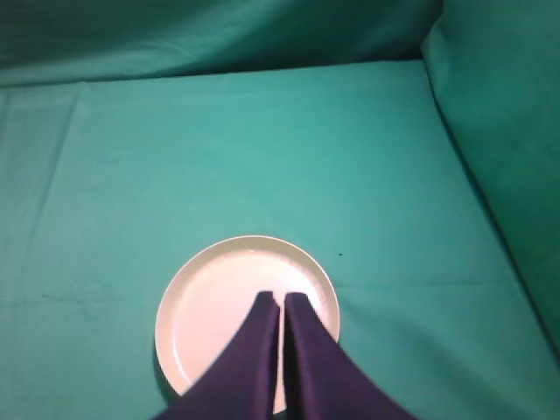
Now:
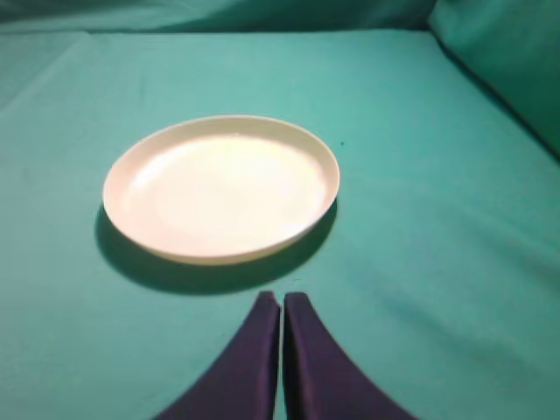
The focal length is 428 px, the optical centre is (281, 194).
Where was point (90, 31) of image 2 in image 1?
[88, 81]
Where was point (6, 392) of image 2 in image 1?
out of view
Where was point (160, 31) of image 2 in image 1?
[157, 76]
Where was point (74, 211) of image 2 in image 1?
[133, 344]
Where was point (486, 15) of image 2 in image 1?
[476, 90]
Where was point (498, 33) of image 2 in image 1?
[484, 119]
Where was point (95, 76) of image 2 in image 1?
[110, 157]
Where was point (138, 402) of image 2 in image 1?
out of view
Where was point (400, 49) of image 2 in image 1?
[393, 96]
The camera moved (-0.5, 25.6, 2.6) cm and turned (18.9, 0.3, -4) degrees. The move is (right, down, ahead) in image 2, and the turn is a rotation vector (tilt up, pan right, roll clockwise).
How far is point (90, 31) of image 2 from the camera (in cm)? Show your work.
In image 1: (88, 81)
Lens distortion: small
With the camera's turn undone = (88, 81) rotated by (-18.9, -0.3, 4) degrees = (95, 212)
Disparity in y = 212 - 31 = 181 px
Pixels from centre = 212 - 194 = 18 px
Depth = (focal length · move down - pixels from centre · move ahead) / disparity = (428 · 25.6 - 18 · 2.6) / 181 = (10956.8 - 46.8) / 181 = 10910 / 181 = 60.3 cm
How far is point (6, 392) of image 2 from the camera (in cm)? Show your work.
In image 1: out of view, so can't triangulate
Depth ≈ 22.8 cm
